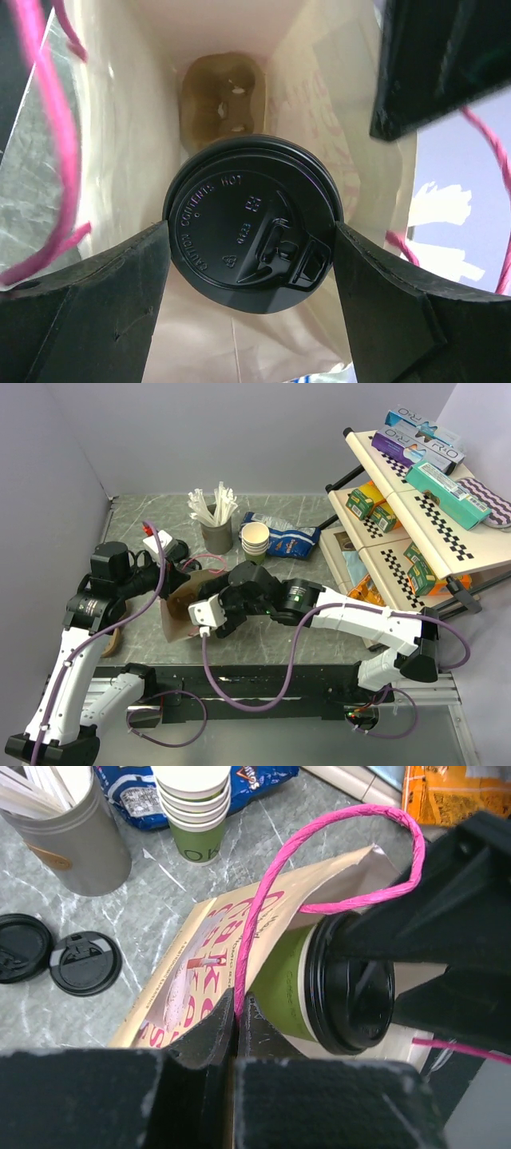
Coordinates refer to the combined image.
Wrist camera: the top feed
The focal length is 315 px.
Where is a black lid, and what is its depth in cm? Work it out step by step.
Location: (252, 231)
Opposite edges: (240, 137), (269, 312)
Size in pixels = √((269 - 240)² + (312 - 137)²) = 177 px
Real size ≈ 8.2 cm
Distance from the camera = focal length · real size / size in pixels = 315 · 8.2 / 177 = 14.6 cm
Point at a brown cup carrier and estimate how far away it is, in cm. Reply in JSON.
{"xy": [222, 100], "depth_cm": 36.2}
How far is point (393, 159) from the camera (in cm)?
16.2
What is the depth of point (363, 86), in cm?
16.5
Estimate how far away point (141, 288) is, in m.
0.111
